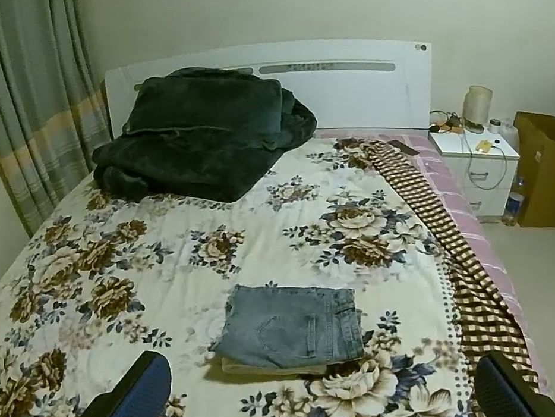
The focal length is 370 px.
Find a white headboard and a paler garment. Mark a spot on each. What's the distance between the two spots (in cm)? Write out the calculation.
White headboard: pixel (355, 82), depth: about 195.1 cm
Paler garment: pixel (276, 329), depth: about 91.6 cm
Offset across the image: about 120.6 cm
Depth offset = 195.1 - 91.6 = 103.5 cm
Straight-line distance = sqrt(offset across the image^2 + depth offset^2) = sqrt(120.6^2 + 103.5^2) = 158.9 cm
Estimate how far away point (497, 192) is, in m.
2.035
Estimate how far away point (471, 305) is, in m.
1.014
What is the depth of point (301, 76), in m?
1.933
